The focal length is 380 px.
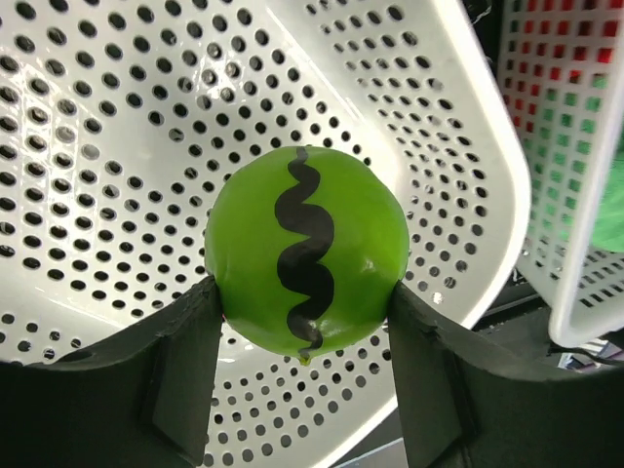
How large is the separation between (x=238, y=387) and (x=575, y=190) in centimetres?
23.1

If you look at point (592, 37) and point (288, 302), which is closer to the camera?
point (288, 302)

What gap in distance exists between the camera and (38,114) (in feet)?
0.536

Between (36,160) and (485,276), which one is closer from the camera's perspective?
(36,160)

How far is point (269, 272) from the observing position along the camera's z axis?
122 mm

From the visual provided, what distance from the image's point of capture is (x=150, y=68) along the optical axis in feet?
0.566

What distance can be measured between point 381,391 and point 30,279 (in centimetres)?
20.0

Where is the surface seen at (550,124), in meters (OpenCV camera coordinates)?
(0.127, -0.061, 0.202)

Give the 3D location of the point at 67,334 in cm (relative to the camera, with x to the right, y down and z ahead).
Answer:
(-12.9, 5.1, 19.8)

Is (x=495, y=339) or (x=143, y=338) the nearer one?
(x=143, y=338)

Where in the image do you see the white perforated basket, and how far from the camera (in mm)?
(117, 146), 181 mm

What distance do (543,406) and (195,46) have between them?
0.189 meters

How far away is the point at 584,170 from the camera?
182mm

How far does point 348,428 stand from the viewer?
8.85 inches

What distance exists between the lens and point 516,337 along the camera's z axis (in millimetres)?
420

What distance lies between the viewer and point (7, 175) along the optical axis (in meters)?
0.169

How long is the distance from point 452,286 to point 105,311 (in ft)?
0.660

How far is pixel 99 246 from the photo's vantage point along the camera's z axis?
0.197m

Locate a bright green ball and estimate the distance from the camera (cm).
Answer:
(305, 255), 12.0 cm
